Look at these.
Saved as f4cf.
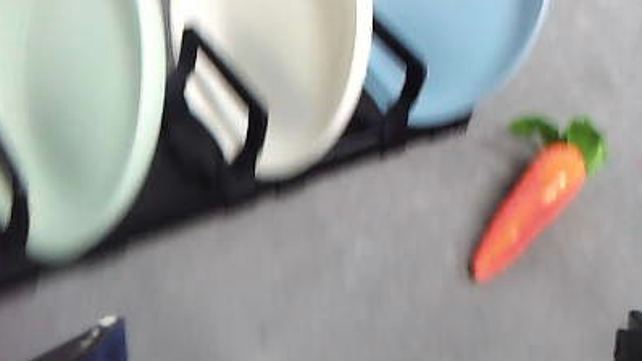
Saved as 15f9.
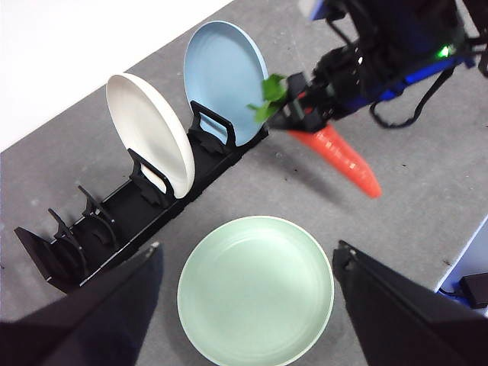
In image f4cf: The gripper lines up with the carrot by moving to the right.
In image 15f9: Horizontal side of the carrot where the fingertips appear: left
